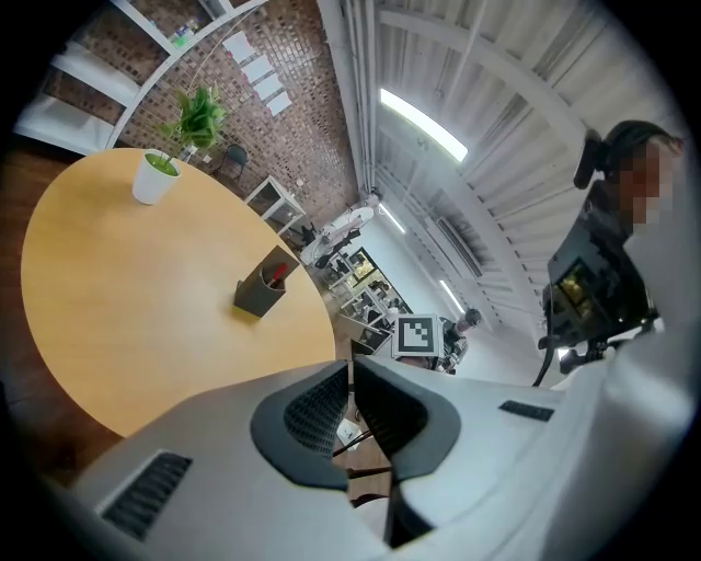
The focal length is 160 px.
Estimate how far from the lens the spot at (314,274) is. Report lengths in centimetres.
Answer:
370.9 cm
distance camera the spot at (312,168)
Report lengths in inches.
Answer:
109.3 in
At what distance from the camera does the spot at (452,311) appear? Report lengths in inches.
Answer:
160.7 in
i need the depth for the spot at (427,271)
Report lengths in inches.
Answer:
166.4 in
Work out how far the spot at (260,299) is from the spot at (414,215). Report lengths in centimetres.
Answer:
377.8 cm
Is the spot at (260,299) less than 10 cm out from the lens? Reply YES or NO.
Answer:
NO
